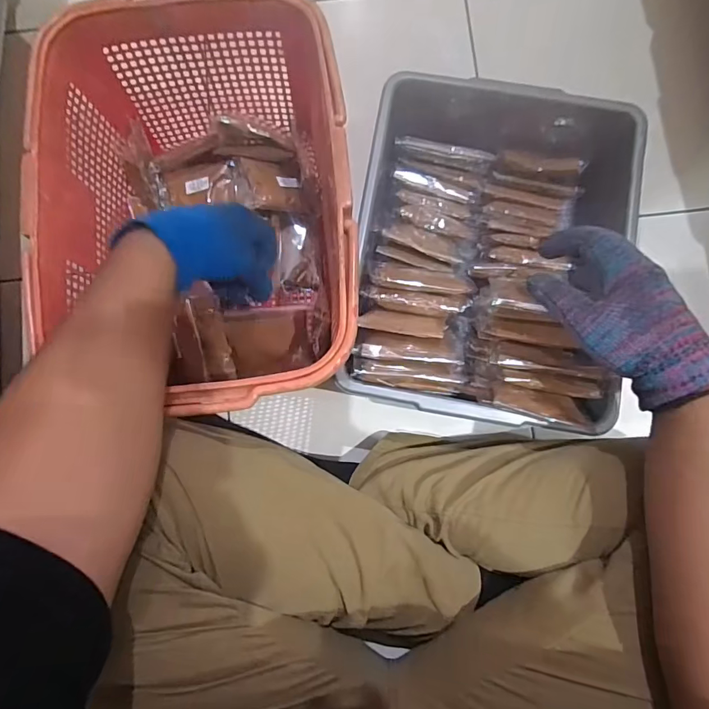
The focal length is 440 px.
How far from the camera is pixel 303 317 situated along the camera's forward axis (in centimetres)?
52.4

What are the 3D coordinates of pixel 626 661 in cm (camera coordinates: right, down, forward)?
(21.6, 24.5, 34.3)

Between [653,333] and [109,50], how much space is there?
58.5cm

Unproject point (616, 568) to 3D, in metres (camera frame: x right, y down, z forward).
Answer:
(0.222, 0.183, 0.372)

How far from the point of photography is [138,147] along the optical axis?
1.807 ft

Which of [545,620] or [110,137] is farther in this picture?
[110,137]

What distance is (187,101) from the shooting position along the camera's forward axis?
551 mm

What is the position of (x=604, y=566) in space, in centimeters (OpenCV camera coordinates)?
(21.6, 18.5, 37.8)

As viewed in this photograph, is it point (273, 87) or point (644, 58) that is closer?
point (273, 87)

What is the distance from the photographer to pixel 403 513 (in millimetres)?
469

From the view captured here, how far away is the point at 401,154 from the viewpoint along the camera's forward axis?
57.8cm

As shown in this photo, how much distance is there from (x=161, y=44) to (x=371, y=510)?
1.760 ft

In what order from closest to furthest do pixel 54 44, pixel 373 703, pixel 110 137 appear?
pixel 373 703
pixel 54 44
pixel 110 137

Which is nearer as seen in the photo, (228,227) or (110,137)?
(228,227)

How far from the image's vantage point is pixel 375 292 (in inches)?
19.73

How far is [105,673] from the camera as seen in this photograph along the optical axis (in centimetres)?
29.9

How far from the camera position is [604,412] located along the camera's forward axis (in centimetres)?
46.9

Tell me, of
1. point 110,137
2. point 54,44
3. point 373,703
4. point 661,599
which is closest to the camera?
point 661,599

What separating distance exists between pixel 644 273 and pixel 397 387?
0.238 meters

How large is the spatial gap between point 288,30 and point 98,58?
19.9 cm

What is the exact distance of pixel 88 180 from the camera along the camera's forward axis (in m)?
0.482

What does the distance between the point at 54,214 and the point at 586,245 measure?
48.7 centimetres

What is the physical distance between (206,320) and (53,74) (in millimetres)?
274
